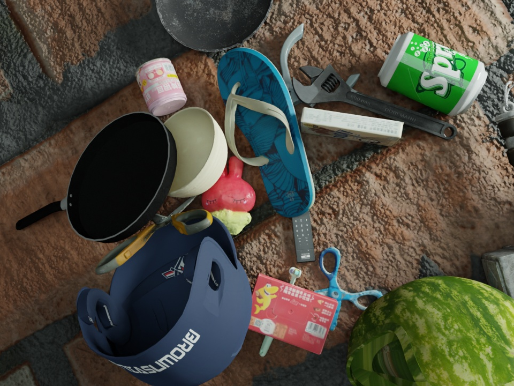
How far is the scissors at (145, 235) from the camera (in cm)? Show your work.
Edges: (95, 269), (209, 212)
Real span across the view ≈ 19.3 cm
Span in pixels = √((209 - 95)² + (269 - 212)²) = 127 px
Focal length ≈ 490 px
Distance from the camera = focal length · real span / span in pixels = 490 · 19.3 / 127 = 74.5 cm
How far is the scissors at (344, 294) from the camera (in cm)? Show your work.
Edges: (320, 253), (365, 309)
Real span across the view ≈ 11.6 cm
Span in pixels = √((365 - 320)² + (309 - 253)²) = 72 px
Distance from the camera = focal length · real span / span in pixels = 490 · 11.6 / 72 = 78.9 cm
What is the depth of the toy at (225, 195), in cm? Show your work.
Edges: (243, 163), (202, 206)
Real span across the view ≈ 9.8 cm
Span in pixels = √((243 - 202)² + (206 - 163)²) = 59 px
Distance from the camera = focal length · real span / span in pixels = 490 · 9.8 / 59 = 81.4 cm
